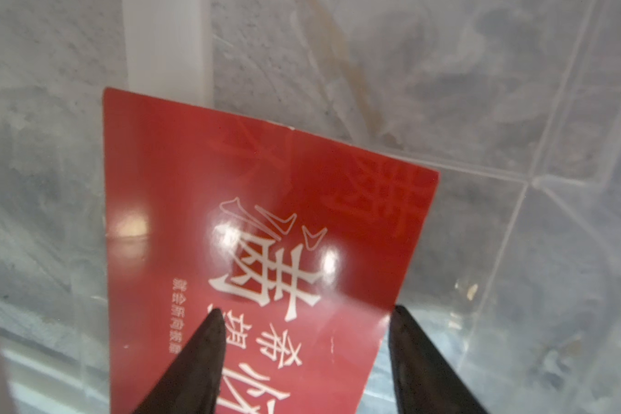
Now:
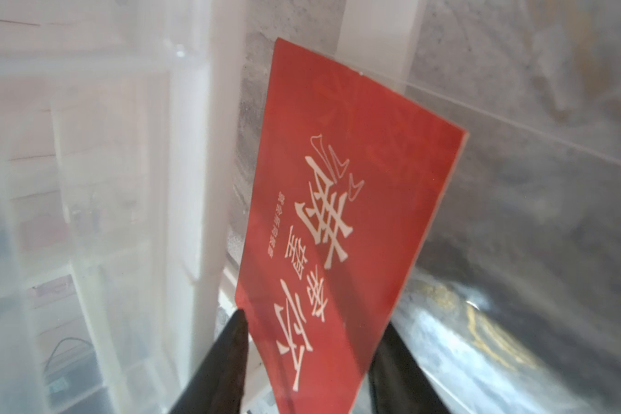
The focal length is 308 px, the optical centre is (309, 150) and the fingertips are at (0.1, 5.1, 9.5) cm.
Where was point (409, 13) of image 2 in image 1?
[209, 63]
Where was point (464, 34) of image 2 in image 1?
[272, 86]
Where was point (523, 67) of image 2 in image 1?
[324, 113]
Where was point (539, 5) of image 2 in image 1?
[324, 61]
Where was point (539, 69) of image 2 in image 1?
[335, 114]
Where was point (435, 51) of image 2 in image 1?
[249, 102]
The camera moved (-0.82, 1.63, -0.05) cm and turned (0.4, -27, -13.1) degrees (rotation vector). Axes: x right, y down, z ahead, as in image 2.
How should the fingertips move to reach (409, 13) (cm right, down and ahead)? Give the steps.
In image 1: (209, 63)
Lens distortion: small, but non-square pixels can throw off triangulation
Depth by eye ≈ 9.8 cm
Right of the camera ≈ 3.2 cm
Down from the camera ≈ -4.1 cm
Offset = (right, down, depth) - fingertips = (3.2, -4.1, 9.8) - (0.1, 5.1, 9.5) = (3.1, -9.2, 0.3) cm
If I closed now, would that point be between the fingertips? no
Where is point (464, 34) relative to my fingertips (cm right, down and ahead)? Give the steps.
In image 1: (272, 86)
Lens distortion: small
With the camera's turn undone = (272, 86) rotated by (-0.4, 27, 13.1) degrees = (438, 94)
Shift in y = 94 - 34 = 60 px
Pixels from centre = 94 - 150 = -56 px
Depth = (focal length * move down - pixels from centre * move ahead) / shift = (308 * 1.63 - (-56) * (-0.05)) / 60 = (502.04 - 2.8) / 60 = 499.24 / 60 = 8.3 cm
Right of the camera ≈ 4.2 cm
Down from the camera ≈ -2.9 cm
Offset = (right, down, depth) - fingertips = (4.2, -2.9, 8.3) - (0.1, 5.1, 9.5) = (4.1, -8.0, -1.2) cm
If I closed now, would that point be between the fingertips? no
